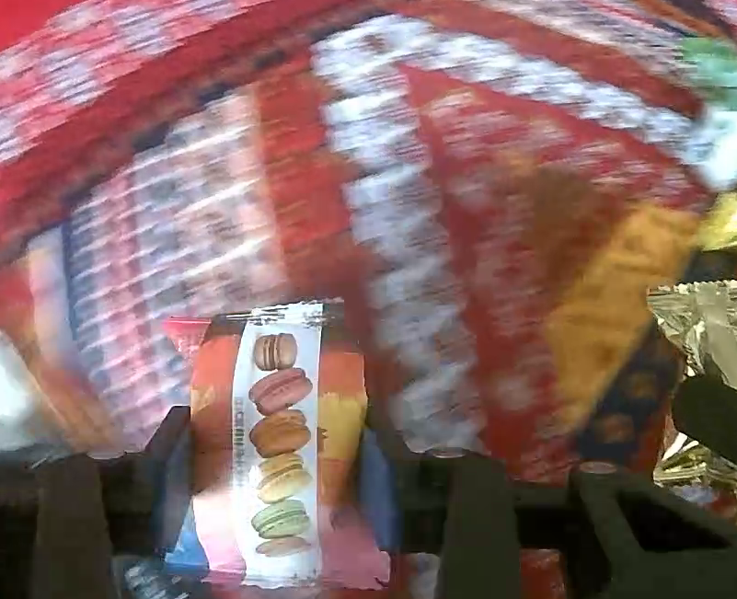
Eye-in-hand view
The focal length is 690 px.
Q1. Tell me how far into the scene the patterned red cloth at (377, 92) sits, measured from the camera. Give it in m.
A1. The patterned red cloth at (377, 92) sits 0.312 meters from the camera.

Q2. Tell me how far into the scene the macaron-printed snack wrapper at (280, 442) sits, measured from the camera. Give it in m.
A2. The macaron-printed snack wrapper at (280, 442) sits 0.126 meters from the camera.

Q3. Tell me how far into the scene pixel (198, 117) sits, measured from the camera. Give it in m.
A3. Pixel (198, 117) sits 0.270 meters from the camera.

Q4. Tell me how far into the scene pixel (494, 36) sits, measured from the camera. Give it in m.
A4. Pixel (494, 36) sits 0.361 meters from the camera.

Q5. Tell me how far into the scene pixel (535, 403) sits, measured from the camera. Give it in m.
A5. Pixel (535, 403) sits 0.272 meters from the camera.

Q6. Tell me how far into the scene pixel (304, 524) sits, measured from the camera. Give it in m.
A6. Pixel (304, 524) sits 0.128 meters from the camera.

